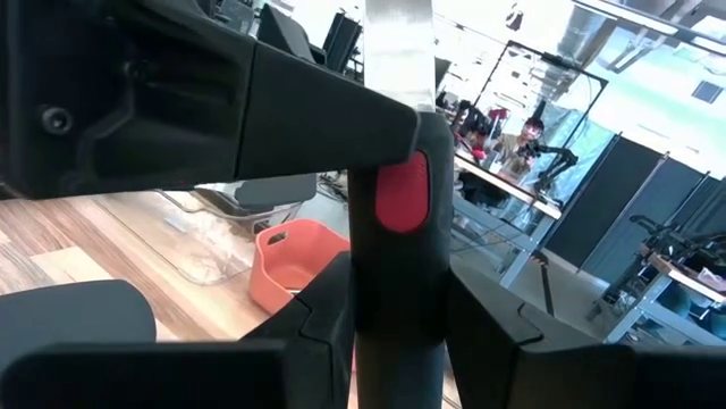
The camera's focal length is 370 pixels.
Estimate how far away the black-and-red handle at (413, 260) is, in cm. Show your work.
Actual span ≈ 2.3 cm
Edges: (353, 260), (448, 260)
Apparent span = 448 - 353 = 95 px
Distance from the camera = focal length × actual span / apparent span = 370 × 2.3 / 95 = 9.0 cm
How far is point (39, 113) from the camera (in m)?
0.07
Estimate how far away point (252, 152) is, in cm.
7.8
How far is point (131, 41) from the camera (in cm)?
8.0
